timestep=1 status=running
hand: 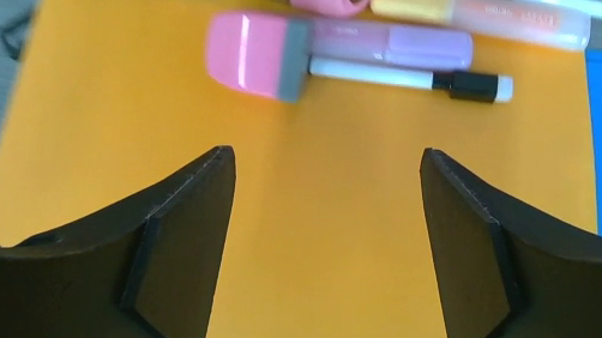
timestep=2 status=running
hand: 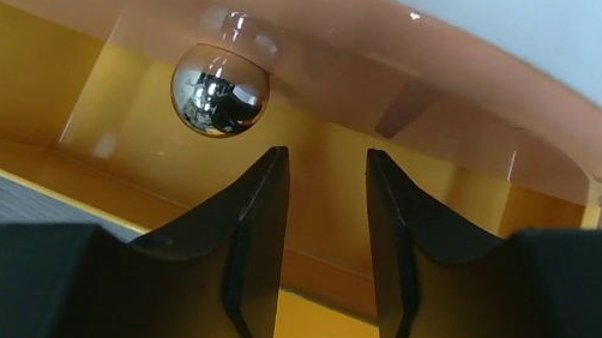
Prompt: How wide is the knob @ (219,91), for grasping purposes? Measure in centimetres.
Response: ~2 cm

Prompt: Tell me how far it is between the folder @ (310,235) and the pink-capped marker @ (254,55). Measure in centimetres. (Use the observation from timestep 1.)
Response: ~10 cm

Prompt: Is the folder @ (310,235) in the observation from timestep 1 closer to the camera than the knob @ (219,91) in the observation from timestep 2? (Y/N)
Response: N

